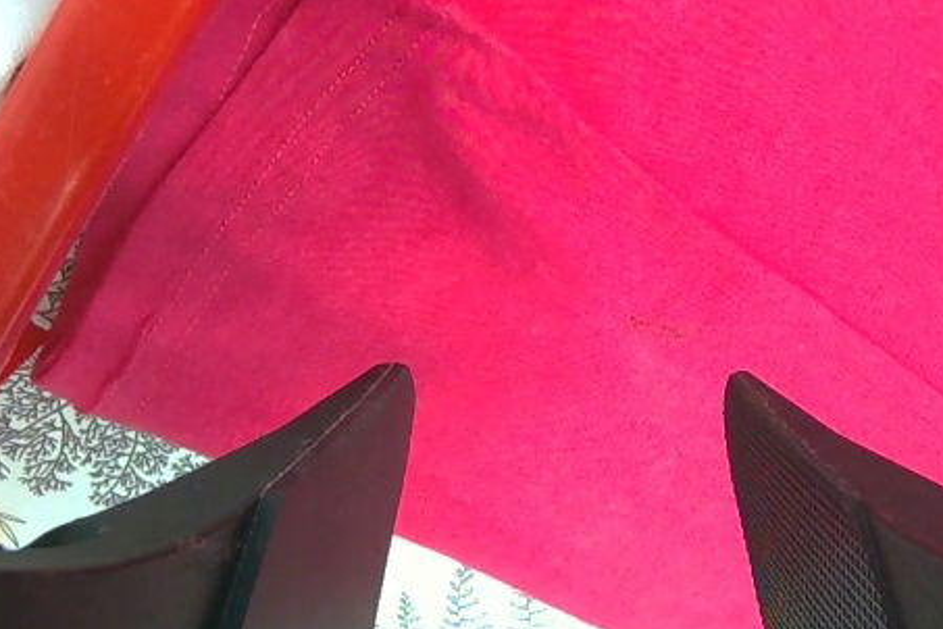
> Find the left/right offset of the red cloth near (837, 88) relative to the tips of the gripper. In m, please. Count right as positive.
0.067
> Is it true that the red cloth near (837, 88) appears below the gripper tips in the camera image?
no
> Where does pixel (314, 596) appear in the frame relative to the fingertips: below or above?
below
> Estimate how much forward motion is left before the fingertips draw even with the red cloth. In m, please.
0.086
